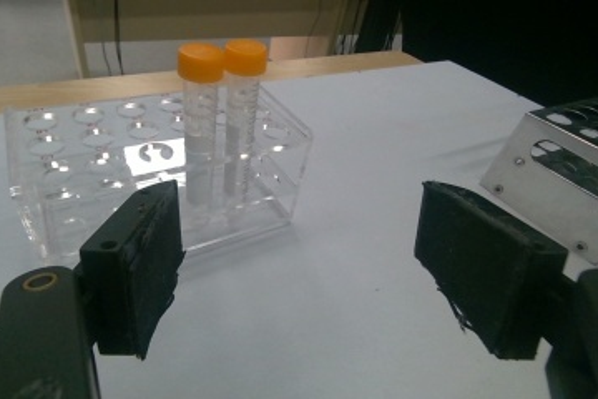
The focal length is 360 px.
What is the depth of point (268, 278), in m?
0.221
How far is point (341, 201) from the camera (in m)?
0.286
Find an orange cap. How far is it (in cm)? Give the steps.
Pixel: (246, 52)
Opposite edges: (245, 40), (245, 75)
Size in the image = 75 - 40 = 35 px
Actual size ≈ 1.7 cm
Depth = focal length × actual size / size in the image = 360 × 1.7 / 35 = 17.5 cm
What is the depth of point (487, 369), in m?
0.194
